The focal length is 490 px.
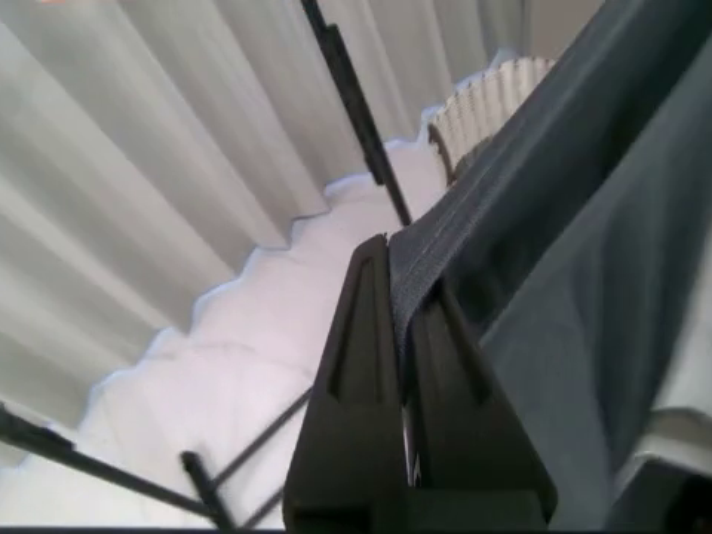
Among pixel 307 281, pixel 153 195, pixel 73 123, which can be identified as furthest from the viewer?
pixel 307 281

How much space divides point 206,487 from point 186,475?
0.07 meters

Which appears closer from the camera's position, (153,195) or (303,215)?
(153,195)

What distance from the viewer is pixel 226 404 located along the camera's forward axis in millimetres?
1274

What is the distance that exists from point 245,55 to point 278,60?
0.391 ft

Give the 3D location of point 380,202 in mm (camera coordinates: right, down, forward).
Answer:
(79, -207, 1561)

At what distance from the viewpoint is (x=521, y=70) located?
1012mm

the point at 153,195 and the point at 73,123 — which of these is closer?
the point at 73,123

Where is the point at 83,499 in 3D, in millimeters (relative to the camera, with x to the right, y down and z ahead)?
(-709, 606, 1233)

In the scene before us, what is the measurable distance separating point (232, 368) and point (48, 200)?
62.3cm

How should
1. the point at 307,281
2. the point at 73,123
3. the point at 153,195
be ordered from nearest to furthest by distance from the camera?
the point at 73,123, the point at 153,195, the point at 307,281

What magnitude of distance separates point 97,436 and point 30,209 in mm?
665

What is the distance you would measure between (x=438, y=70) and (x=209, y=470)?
4.559ft

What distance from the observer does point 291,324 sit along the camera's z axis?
137.0 cm

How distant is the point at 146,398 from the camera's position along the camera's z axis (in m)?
1.38

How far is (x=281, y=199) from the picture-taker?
1.52 meters

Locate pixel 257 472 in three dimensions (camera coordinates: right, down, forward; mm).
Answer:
(-229, 480, 1118)

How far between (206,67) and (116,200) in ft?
1.36

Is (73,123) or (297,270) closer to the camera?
(73,123)

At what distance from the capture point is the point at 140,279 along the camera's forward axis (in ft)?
4.39

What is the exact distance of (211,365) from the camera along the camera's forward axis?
1.37 metres

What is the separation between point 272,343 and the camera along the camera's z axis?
134.7cm

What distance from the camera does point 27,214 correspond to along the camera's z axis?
1.11 meters
